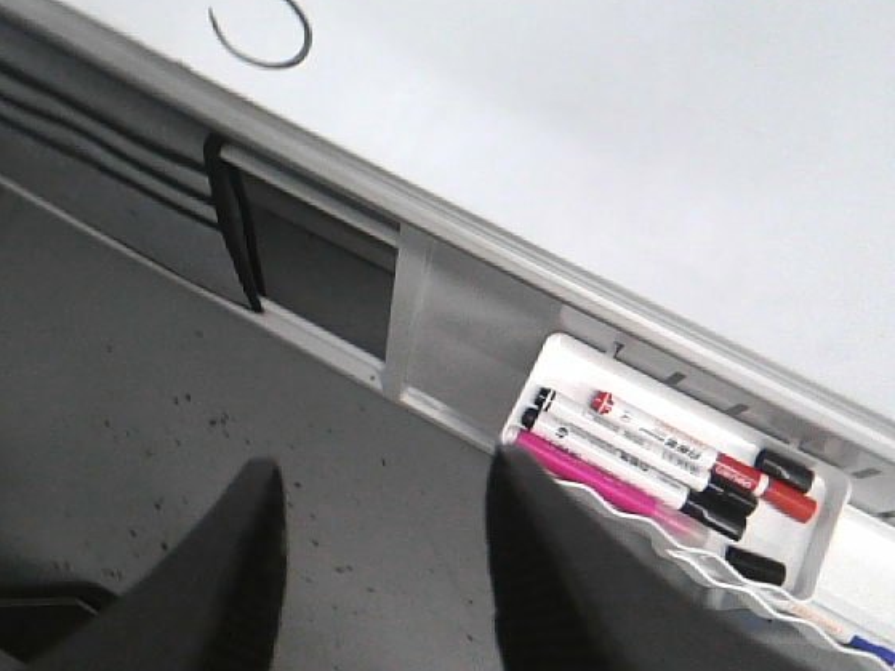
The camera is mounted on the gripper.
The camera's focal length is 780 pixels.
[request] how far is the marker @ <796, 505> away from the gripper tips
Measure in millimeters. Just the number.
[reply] 443
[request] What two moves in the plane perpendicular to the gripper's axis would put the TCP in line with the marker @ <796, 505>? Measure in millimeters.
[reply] right: 248, then down: 214
